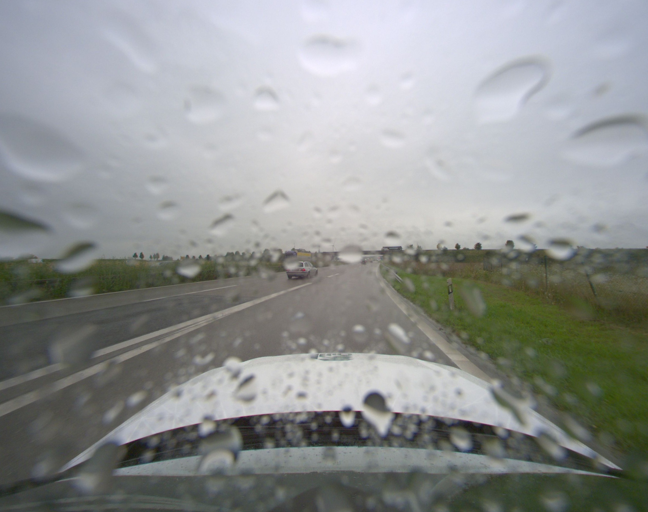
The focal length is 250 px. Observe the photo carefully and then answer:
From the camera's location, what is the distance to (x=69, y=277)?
10.9m

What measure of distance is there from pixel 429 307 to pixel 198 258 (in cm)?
1809

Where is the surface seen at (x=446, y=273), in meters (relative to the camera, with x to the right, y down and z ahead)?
(12.36, 1.79, 25.19)

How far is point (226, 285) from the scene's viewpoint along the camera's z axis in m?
14.8

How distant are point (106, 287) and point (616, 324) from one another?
18509mm

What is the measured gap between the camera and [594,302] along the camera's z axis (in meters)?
7.40

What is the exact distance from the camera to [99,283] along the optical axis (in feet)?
38.7

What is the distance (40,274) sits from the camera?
1039 cm

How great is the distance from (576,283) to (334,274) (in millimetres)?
18144

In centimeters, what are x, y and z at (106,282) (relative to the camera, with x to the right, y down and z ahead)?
(-1034, 123, 1216)

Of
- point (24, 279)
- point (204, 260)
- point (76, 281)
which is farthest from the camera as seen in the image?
point (204, 260)

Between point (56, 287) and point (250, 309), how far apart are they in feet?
29.8

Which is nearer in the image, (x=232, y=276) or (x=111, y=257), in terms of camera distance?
(x=111, y=257)

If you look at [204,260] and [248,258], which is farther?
[248,258]

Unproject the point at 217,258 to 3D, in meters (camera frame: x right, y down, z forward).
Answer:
(-9.67, 0.26, 23.07)

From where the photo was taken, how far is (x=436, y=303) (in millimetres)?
8199

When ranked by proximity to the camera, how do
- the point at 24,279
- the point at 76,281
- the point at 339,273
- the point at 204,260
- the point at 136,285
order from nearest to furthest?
the point at 24,279 → the point at 76,281 → the point at 136,285 → the point at 204,260 → the point at 339,273

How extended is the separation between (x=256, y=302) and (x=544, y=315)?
8.98 metres

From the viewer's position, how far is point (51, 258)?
11286 millimetres

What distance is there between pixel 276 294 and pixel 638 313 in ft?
35.2

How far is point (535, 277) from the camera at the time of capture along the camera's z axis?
1158cm

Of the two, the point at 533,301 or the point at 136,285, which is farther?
the point at 136,285

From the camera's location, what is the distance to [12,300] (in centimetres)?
892
